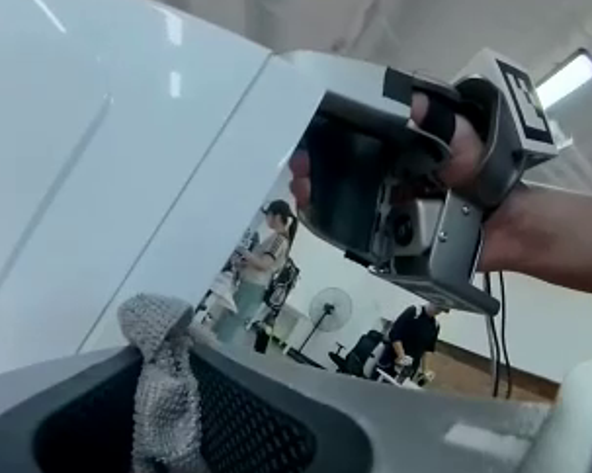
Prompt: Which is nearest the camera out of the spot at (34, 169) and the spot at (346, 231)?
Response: the spot at (34, 169)

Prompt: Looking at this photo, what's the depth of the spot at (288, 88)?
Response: 13 centimeters

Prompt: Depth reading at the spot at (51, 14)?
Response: 9 centimeters

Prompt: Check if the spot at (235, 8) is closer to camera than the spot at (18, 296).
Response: no

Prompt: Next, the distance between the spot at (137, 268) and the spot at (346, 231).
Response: 15 centimeters

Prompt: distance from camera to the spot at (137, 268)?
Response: 10 centimeters

